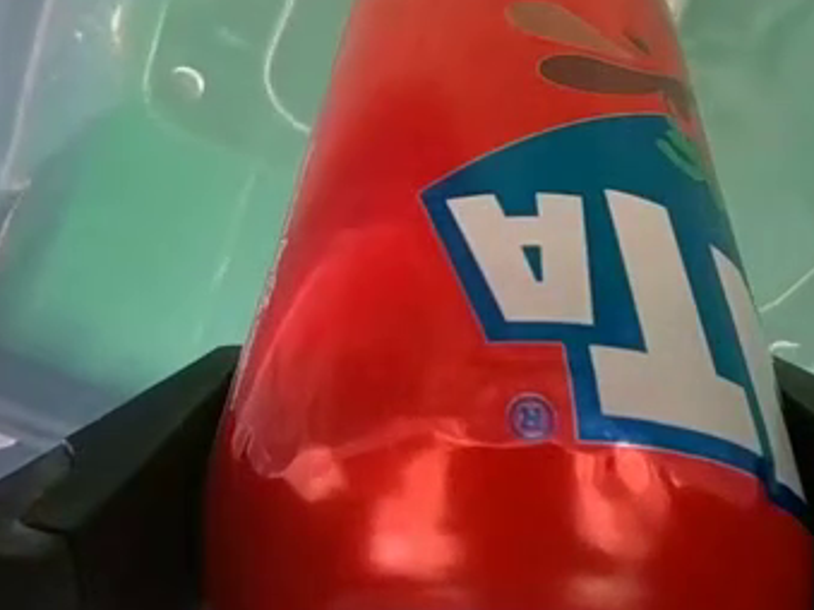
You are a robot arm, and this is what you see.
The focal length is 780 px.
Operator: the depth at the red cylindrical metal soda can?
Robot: 62 millimetres
